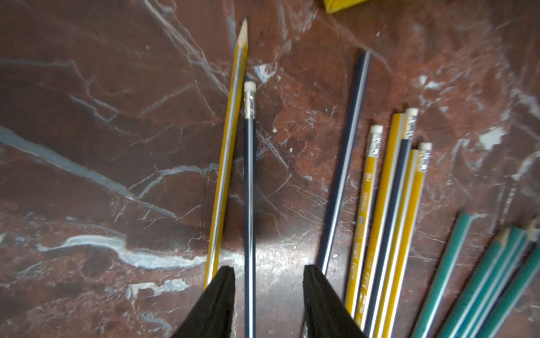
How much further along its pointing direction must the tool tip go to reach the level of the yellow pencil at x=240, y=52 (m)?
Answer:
0.064m.
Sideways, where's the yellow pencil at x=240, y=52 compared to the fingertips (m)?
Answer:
0.016m left.
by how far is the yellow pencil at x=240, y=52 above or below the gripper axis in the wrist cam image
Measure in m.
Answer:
0.095m up.
